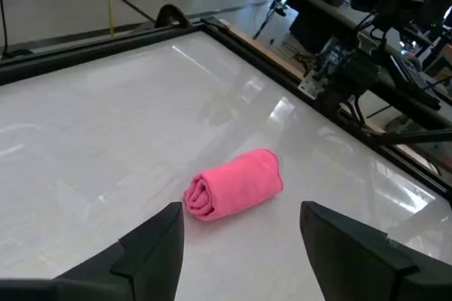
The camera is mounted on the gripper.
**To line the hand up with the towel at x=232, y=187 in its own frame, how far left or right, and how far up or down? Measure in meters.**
right: 0.010, down: 0.079

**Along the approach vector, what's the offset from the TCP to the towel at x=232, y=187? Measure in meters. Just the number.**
0.209

